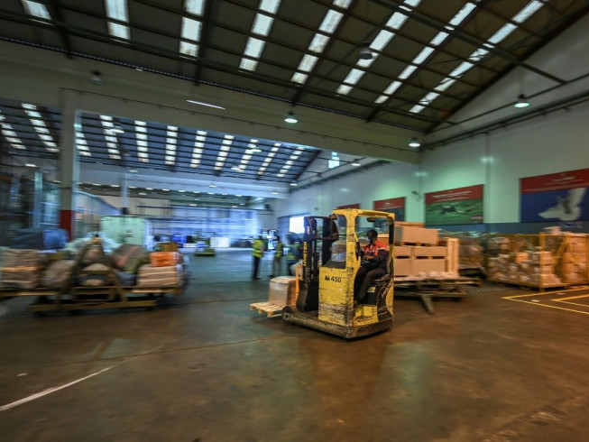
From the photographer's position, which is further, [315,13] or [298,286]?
[315,13]

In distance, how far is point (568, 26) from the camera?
1288 centimetres

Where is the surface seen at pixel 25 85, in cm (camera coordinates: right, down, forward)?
(-994, -503, 1231)

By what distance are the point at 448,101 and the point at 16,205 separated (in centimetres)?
1887

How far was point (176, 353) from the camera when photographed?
4.37 meters

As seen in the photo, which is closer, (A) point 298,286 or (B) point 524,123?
(A) point 298,286

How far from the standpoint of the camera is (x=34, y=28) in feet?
36.9

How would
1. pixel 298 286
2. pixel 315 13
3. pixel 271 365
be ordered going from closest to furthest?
pixel 271 365 < pixel 298 286 < pixel 315 13

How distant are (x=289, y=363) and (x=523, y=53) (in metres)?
16.9

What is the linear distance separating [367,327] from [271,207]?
1384 inches

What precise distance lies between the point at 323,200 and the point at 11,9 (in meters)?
21.7

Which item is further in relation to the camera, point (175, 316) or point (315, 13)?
point (315, 13)

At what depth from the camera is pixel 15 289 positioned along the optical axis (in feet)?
20.2

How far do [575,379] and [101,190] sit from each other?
36.9 metres

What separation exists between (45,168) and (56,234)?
18.6 m

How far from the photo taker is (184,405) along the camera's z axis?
2974mm

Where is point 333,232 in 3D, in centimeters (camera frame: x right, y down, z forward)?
(73, 21, 601)

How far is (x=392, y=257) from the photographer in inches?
220

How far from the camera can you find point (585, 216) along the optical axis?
1210 centimetres

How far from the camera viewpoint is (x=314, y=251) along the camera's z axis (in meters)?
5.93

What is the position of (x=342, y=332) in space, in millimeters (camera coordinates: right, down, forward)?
(719, 1662, 4834)

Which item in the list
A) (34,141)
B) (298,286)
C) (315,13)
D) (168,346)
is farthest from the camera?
(34,141)

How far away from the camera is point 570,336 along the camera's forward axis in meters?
5.12
